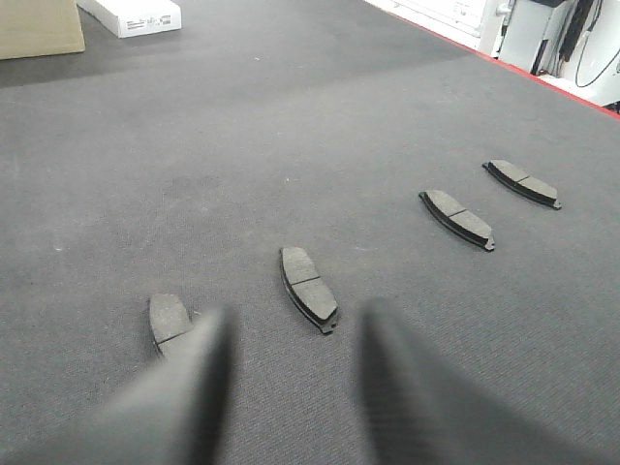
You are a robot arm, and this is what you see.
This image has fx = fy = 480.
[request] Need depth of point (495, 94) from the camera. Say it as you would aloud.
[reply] eighty-seven centimetres
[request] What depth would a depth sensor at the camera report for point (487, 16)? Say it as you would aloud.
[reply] one hundred two centimetres
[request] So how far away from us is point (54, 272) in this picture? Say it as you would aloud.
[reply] forty-seven centimetres
